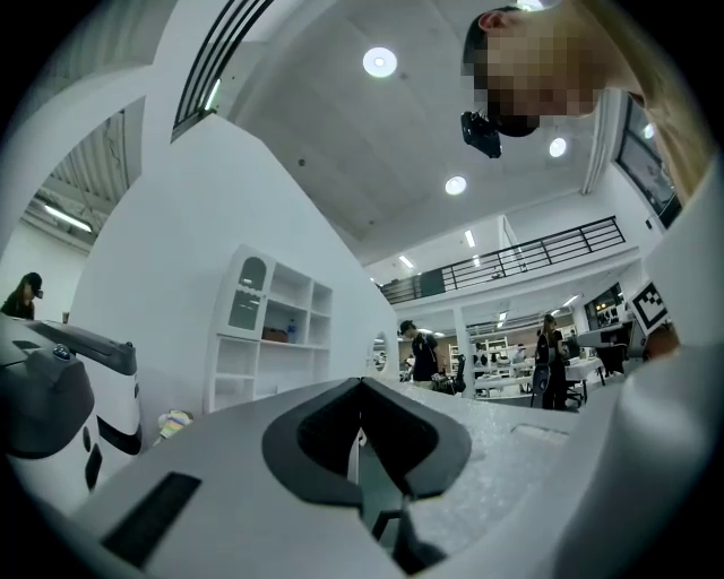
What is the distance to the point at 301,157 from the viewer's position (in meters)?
3.905

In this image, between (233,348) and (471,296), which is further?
(471,296)

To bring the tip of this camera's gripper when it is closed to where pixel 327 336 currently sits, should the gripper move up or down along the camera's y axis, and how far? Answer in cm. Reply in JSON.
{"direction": "down", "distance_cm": 39.8}

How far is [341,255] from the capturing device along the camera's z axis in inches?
98.73

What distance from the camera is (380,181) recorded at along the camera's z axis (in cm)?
475.2

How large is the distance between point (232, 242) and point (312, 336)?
119.2 centimetres

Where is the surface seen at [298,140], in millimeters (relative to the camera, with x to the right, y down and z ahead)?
(-1651, -3912, 3444)

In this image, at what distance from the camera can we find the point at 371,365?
239.1 centimetres

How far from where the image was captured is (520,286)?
3.260m

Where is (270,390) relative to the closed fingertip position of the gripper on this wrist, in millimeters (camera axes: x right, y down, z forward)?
(-778, 793, 1124)

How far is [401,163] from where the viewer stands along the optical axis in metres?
4.159

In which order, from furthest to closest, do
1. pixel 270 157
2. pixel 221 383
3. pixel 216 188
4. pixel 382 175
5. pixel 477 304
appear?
1. pixel 382 175
2. pixel 477 304
3. pixel 270 157
4. pixel 216 188
5. pixel 221 383

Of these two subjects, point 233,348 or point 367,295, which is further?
point 367,295

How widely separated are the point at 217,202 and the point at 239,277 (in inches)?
34.73

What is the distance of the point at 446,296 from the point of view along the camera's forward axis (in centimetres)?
449.2

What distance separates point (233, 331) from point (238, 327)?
4.4cm

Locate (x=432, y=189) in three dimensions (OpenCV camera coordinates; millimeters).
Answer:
(2304, -3317, 4859)

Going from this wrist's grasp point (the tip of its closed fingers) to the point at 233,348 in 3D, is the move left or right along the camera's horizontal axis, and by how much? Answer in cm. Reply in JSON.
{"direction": "left", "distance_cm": 96.9}

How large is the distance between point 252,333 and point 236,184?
60.52 inches

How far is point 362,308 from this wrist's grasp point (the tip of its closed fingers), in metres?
2.482

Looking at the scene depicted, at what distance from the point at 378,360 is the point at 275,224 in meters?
2.440

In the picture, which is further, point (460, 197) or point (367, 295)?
point (460, 197)

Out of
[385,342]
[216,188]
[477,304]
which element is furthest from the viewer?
[477,304]

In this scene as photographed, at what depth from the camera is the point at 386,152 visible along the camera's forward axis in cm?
386.7

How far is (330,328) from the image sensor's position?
1.693 meters

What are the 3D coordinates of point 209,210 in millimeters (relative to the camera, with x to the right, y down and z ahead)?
(-1347, -714, 1140)

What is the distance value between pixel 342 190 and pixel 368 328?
182.94 inches
